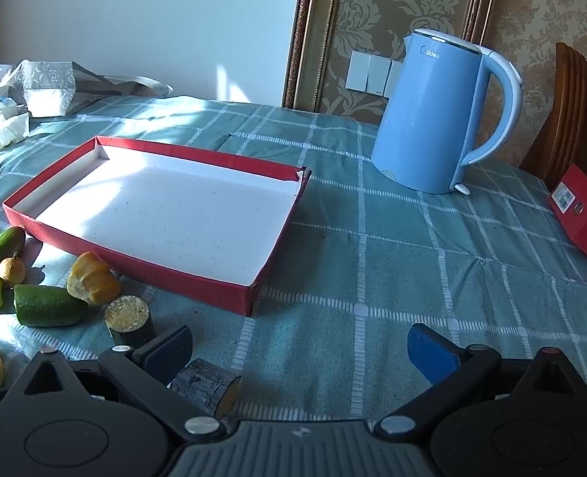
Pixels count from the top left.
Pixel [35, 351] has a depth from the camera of 19.3 centimeters.
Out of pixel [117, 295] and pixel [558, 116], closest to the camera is pixel [117, 295].
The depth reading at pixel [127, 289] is 26.0 centimeters.
